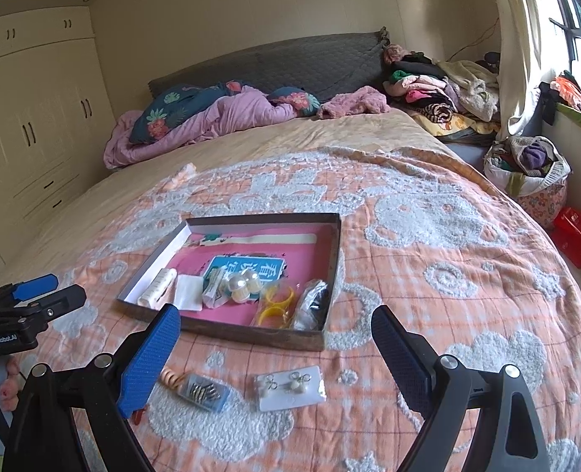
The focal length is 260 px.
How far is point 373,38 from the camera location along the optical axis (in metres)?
1.502

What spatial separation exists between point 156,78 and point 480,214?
9.128ft

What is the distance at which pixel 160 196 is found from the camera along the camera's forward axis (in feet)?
2.291

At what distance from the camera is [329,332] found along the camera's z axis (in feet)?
0.893

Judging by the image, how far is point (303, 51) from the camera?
1.625 meters

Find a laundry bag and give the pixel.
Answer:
[528, 173]

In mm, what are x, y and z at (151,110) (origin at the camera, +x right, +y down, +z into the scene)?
(-854, -792, 1294)

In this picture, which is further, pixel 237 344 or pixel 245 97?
pixel 245 97

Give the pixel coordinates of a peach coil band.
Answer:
(169, 378)

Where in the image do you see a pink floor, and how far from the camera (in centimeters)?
[310, 257], 38.3 centimeters

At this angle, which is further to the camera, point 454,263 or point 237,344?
point 454,263

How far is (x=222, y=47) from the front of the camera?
1.787 meters

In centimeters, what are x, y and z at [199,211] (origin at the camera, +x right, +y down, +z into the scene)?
(-20.4, -5.6, 55.2)

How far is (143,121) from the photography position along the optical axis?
50.56 inches

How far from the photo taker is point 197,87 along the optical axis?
1.499 meters

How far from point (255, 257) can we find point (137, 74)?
277.8 cm

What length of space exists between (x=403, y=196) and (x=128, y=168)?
1.618 m

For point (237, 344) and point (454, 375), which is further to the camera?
point (237, 344)

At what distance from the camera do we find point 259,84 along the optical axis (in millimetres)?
1776

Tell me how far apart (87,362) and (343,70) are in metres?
2.132
